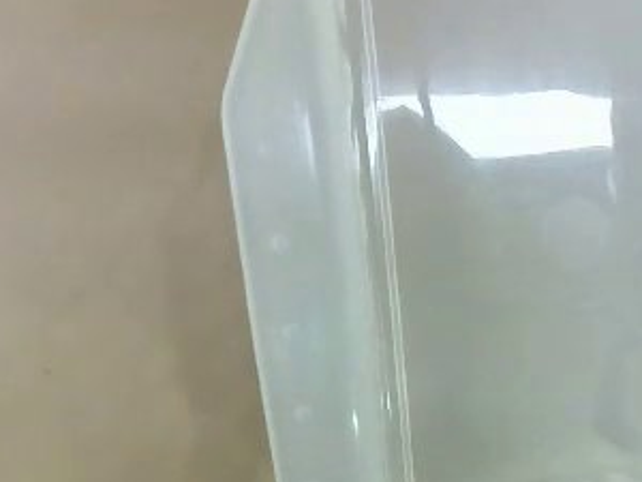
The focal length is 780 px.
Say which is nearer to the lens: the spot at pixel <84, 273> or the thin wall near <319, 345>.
Should be the thin wall near <319, 345>.
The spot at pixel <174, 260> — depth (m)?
The depth is 0.165 metres.
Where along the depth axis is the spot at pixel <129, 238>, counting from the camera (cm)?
It's about 16.4 centimetres away.
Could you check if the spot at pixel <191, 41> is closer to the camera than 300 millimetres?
Yes
